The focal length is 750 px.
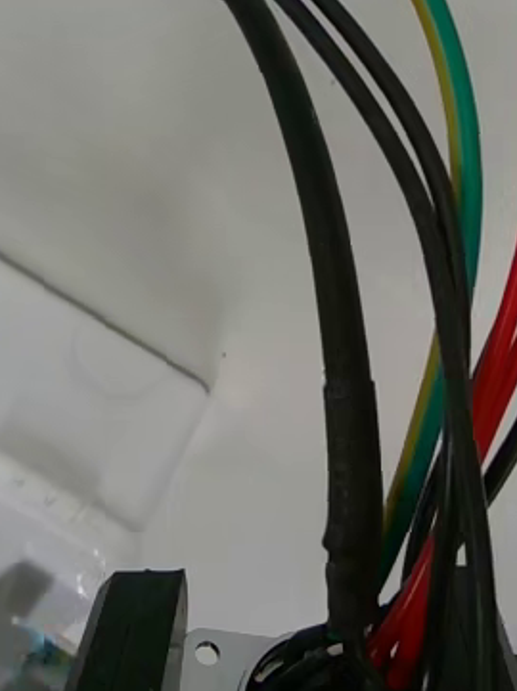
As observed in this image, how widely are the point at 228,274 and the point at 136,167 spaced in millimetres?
56

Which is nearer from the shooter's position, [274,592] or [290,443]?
[290,443]

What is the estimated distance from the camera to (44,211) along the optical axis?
33.0 cm

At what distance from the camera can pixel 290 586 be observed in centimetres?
49.5

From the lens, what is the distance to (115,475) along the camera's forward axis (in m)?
0.38

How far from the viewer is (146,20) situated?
0.771 ft

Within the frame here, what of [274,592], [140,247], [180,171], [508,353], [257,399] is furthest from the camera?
[274,592]

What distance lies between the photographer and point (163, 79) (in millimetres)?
249

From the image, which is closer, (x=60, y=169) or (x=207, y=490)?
(x=60, y=169)

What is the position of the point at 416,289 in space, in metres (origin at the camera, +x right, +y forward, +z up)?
(0.057, 0.268, 0.020)

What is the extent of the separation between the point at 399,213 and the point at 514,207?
0.04m

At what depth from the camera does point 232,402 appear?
0.37 meters

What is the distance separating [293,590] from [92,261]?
264mm

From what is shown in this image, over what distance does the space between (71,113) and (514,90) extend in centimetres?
16.5

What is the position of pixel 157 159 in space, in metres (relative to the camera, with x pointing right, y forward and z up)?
(-0.037, 0.278, 0.070)

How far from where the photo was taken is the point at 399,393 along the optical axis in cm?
31.3

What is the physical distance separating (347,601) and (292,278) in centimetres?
21.2

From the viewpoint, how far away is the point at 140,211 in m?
0.30

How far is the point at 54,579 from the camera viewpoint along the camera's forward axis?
0.34 meters

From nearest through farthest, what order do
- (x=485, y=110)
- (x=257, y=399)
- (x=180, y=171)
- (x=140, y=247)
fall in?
(x=485, y=110)
(x=180, y=171)
(x=140, y=247)
(x=257, y=399)

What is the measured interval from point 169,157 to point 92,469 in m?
0.17

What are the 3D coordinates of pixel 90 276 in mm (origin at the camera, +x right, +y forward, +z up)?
(-77, 350, 32)

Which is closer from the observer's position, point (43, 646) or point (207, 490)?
point (43, 646)
